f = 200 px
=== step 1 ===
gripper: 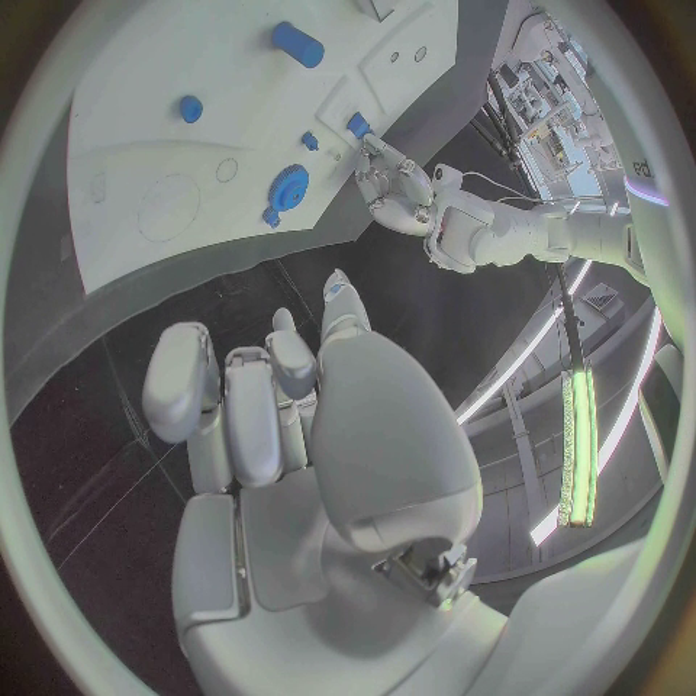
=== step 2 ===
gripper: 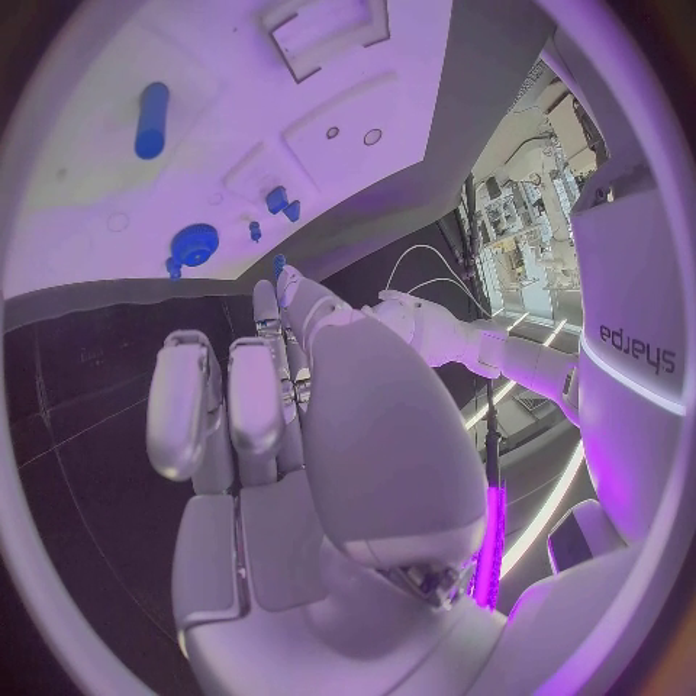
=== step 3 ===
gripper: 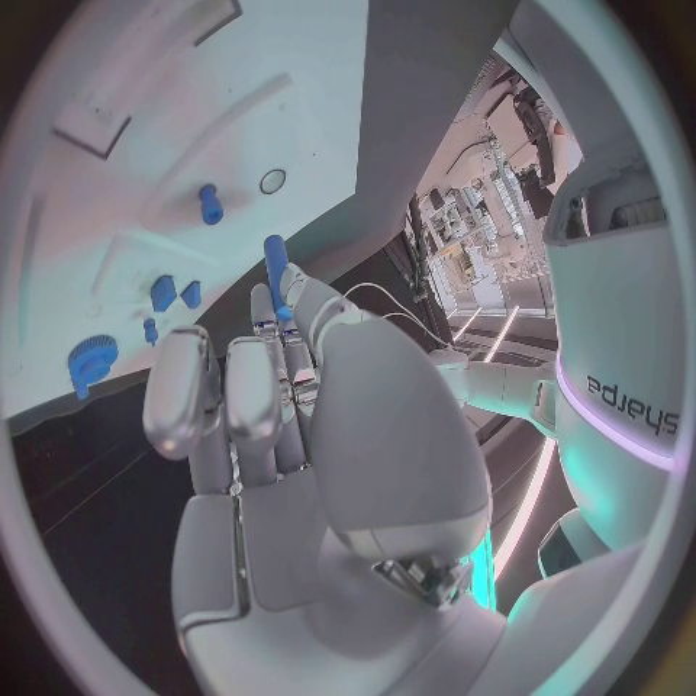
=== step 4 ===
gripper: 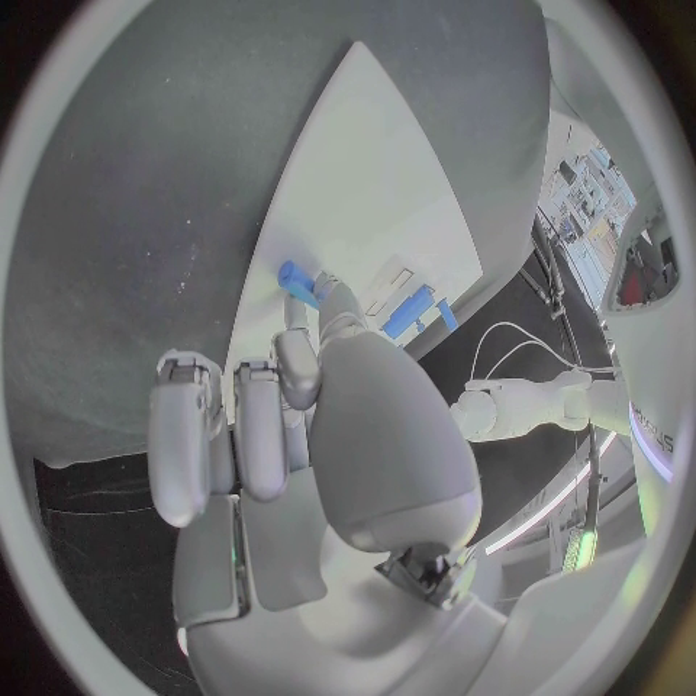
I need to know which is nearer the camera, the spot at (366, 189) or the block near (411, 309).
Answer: the spot at (366, 189)
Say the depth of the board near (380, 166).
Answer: 9.0 cm
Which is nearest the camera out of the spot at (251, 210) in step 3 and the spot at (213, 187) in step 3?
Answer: the spot at (213, 187) in step 3
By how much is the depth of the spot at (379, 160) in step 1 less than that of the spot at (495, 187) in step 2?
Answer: 155.2 cm
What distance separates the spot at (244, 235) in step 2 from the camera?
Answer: 25.1 cm
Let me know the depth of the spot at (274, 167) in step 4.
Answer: 7.2 cm
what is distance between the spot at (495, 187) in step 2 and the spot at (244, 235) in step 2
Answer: 312.3 cm
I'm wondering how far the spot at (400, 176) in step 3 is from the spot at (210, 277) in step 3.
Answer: 28.5 cm
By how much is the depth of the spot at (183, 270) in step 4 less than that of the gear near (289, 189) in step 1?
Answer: 13.6 cm
